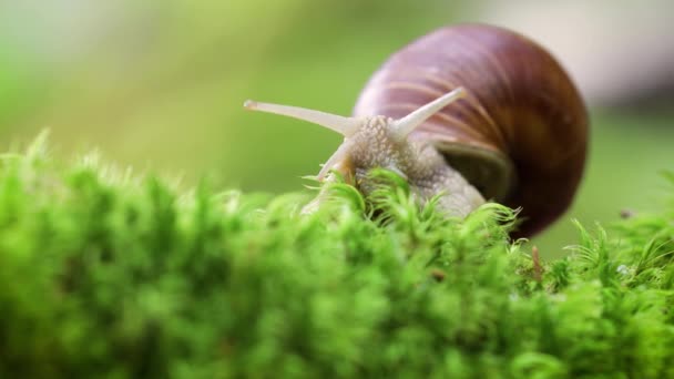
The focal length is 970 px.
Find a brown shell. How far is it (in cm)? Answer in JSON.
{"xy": [493, 115], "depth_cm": 15.8}
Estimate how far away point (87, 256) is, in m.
0.085
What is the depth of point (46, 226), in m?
0.086
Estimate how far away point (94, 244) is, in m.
0.086
